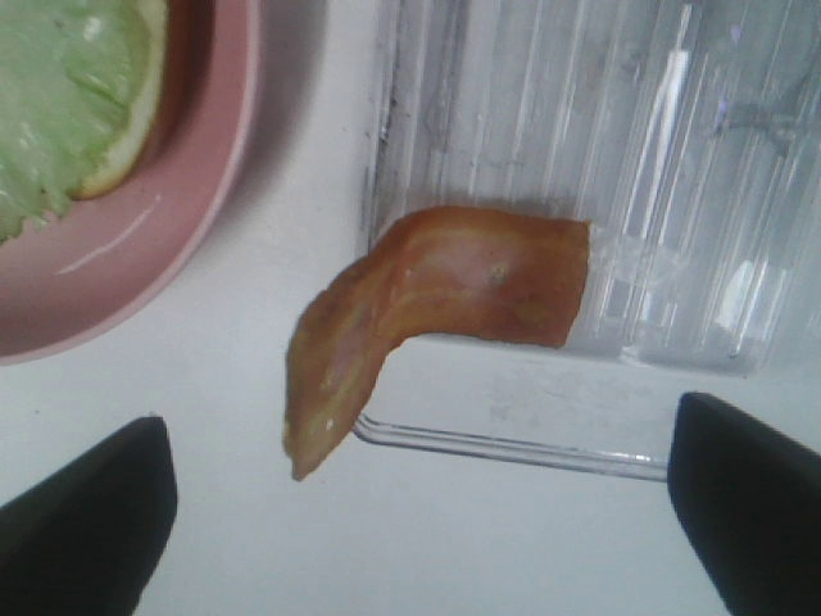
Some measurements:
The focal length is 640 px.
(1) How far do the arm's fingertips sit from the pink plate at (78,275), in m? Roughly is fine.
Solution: The gap is 0.14 m.
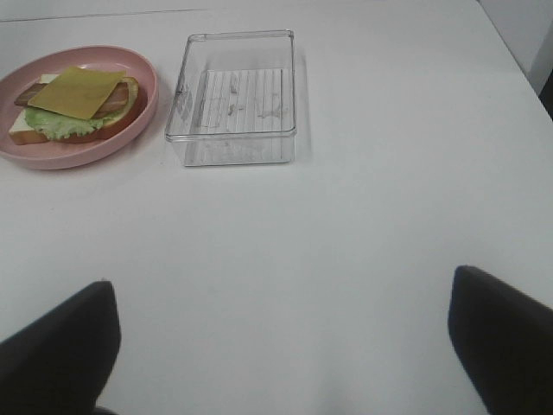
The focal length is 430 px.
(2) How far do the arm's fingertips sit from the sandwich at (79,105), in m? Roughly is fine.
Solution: The gap is 0.43 m.
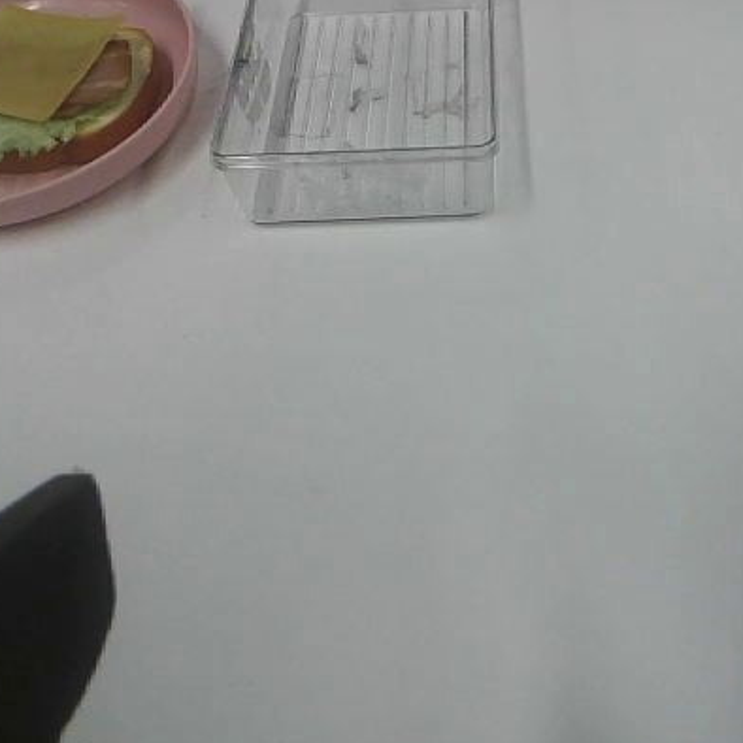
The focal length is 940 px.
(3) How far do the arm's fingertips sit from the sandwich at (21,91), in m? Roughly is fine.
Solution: The gap is 0.43 m.
